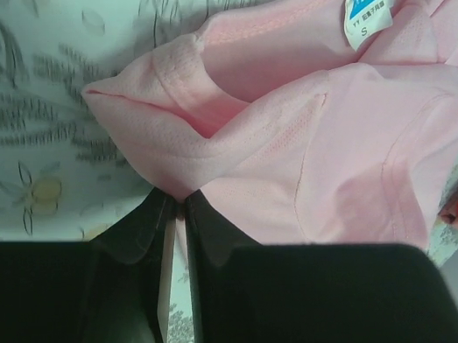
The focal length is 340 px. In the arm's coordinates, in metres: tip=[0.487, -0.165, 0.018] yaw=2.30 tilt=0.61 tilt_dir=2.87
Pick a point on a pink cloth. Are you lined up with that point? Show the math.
Pink cloth: pixel (314, 140)
Spot straight below the gripper: (174, 181)
Error right in the picture: about 0.084 m
Error up in the picture: about -0.003 m
Picture right, in the arm's axes = (cos(yaw), sin(yaw)) = (cos(2.30), sin(2.30)) = (-0.666, 0.746)
Picture up, in the arm's axes = (-sin(yaw), cos(yaw)) = (-0.746, -0.666)
Move = error right * picture right + error up * picture up = 0.084 * (-0.666, 0.746) + (-0.003) * (-0.746, -0.666) = (-0.054, 0.065) m
New position = tip + move = (0.487, -0.165) + (-0.054, 0.065) = (0.433, -0.100) m
Length of the move = sqrt((-0.054)^2 + 0.065^2) = 0.085 m
Lined up (within 0.02 m)? 0.085 >= 0.02, so no
